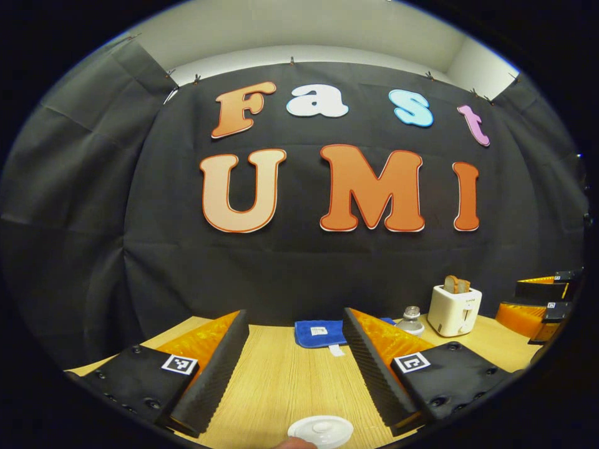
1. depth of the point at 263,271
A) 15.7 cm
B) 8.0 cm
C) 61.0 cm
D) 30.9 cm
C
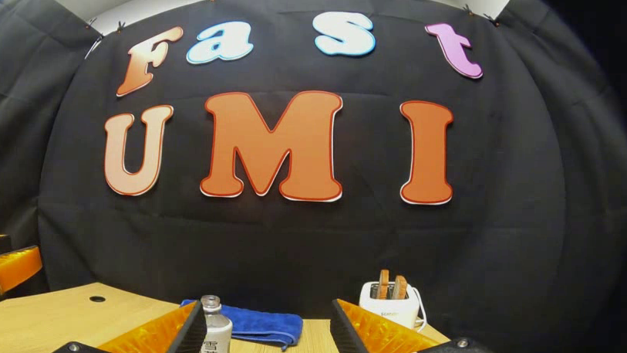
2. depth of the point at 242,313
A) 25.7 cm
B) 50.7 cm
B
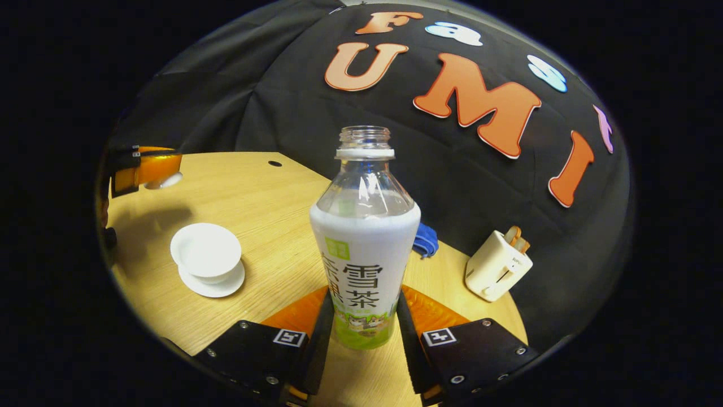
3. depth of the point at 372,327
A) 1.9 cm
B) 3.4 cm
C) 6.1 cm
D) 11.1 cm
D
